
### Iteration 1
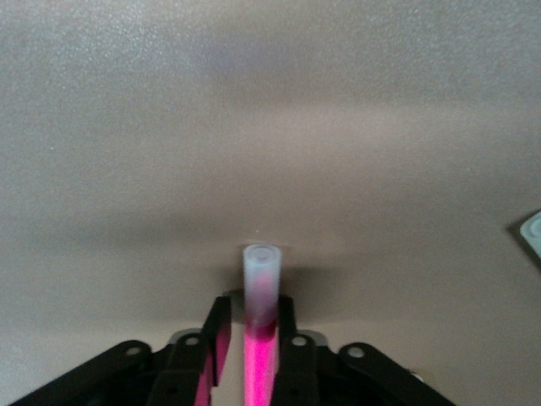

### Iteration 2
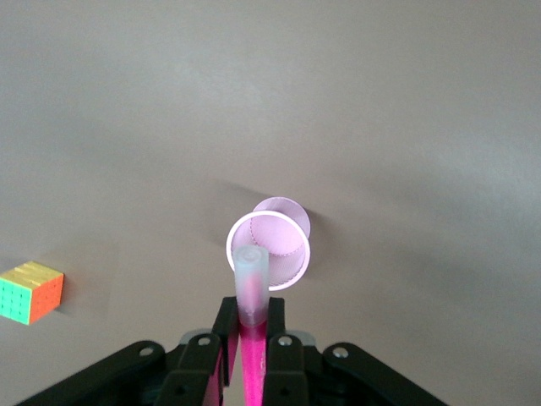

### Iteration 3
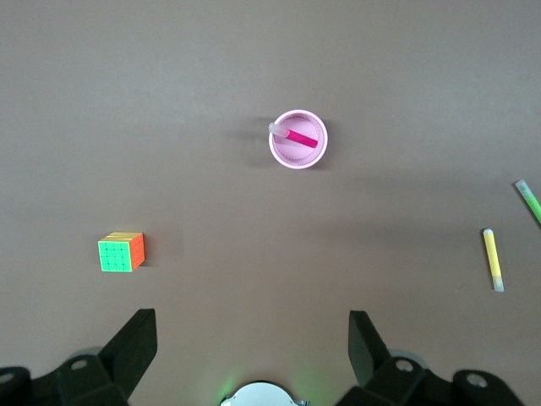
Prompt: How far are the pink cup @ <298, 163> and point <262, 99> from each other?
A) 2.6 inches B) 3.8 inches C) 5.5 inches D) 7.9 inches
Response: C

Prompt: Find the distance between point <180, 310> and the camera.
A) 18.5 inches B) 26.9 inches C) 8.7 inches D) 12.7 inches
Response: B

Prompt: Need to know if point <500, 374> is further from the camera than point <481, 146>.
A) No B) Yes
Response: B

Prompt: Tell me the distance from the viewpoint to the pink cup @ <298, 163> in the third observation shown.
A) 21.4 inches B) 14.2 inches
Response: A

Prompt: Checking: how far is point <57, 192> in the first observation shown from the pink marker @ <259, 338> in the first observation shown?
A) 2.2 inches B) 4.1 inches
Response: B

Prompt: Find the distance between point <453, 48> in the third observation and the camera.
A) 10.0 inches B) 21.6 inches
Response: B

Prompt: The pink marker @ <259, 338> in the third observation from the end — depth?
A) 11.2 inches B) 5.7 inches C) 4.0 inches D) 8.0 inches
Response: B

